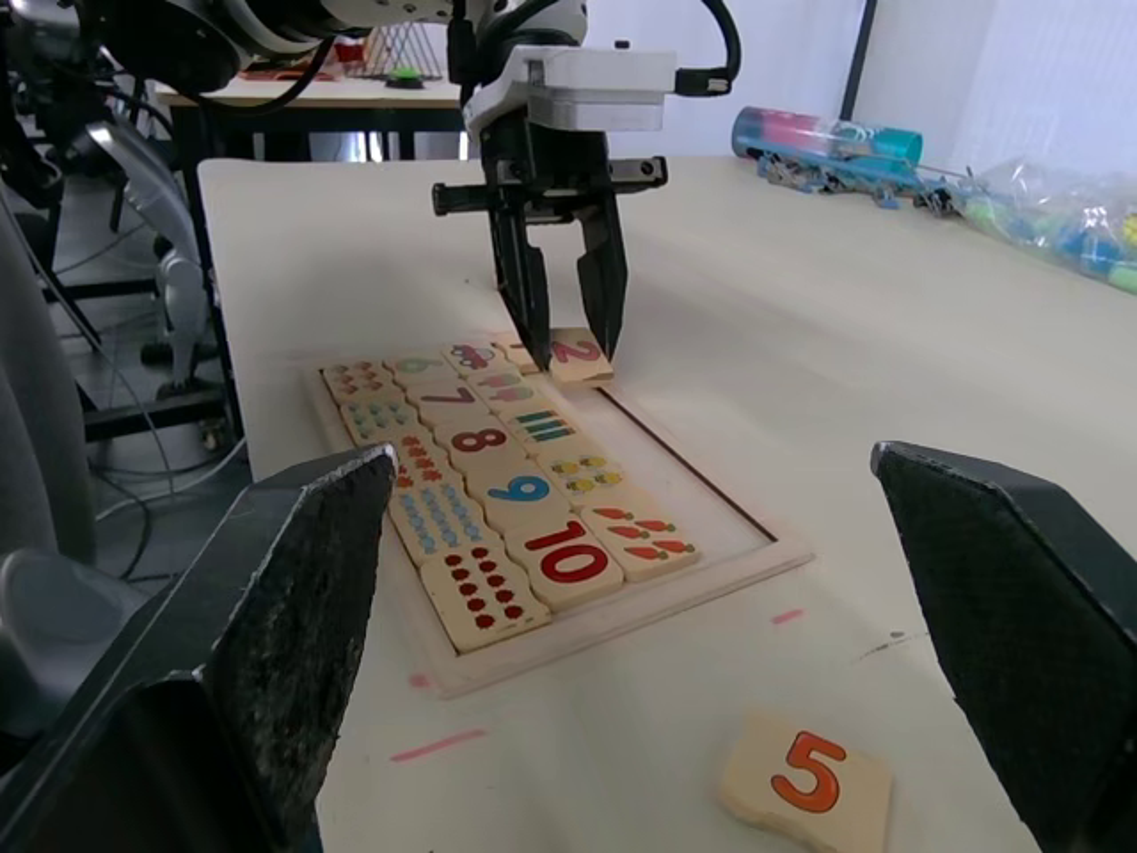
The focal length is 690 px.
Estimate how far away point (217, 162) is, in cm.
72.2
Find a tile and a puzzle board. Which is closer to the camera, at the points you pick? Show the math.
Tile: at (480, 590), depth ≈ 20.4 cm
Puzzle board: at (748, 546), depth ≈ 23.4 cm
Comparison: 20.4 < 23.4
Answer: tile
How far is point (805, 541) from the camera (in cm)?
23.9
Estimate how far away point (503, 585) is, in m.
0.206
